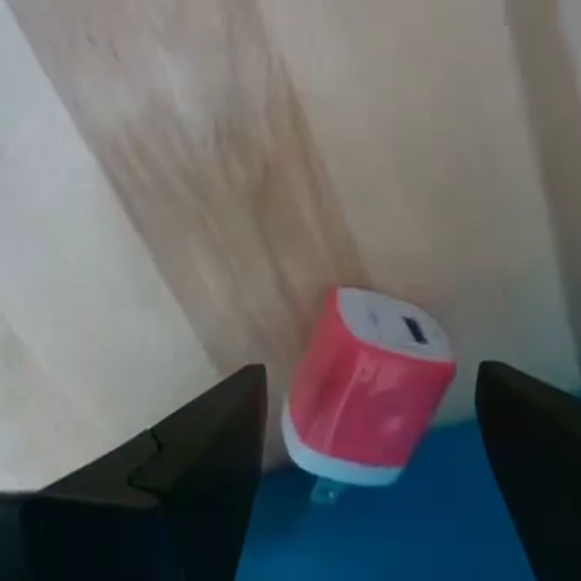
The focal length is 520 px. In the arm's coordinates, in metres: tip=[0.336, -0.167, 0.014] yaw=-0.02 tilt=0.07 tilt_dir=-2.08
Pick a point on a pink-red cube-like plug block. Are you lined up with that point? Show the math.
Pink-red cube-like plug block: pixel (368, 388)
Where the gripper would land: (379, 387)
Offset right in the picture ≈ -0.002 m
Offset up in the picture ≈ 0.002 m
Picture right, in the arm's axes = (cos(yaw), sin(yaw)) = (cos(-0.02), sin(-0.02)) = (1.000, -0.020)
Picture up, in the arm's axes = (-sin(yaw), cos(yaw)) = (0.020, 1.000)
Move = offset right × picture right + offset up × picture up = -0.002 × (1.000, -0.020) + 0.002 × (0.020, 1.000) = (-0.002, 0.002) m
Goal = tip + move = (0.336, -0.167) + (-0.002, 0.002) = (0.334, -0.165) m
Distance to move = √((-0.002)² + 0.002²) = 0.003 m
Lined up (within 0.02 m)? 0.003 < 0.02, so yes
